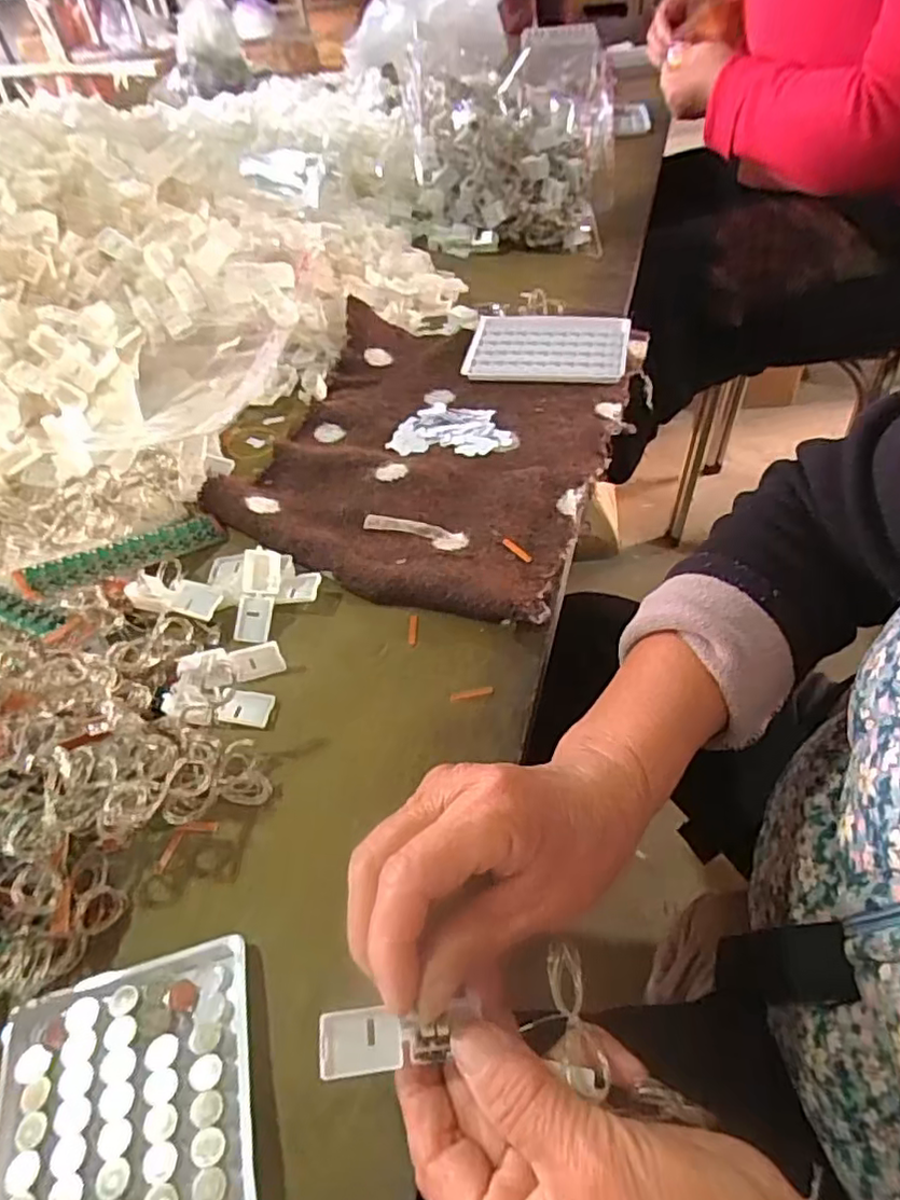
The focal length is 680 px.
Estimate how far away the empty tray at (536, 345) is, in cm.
57.7
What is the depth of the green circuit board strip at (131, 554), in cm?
42.7
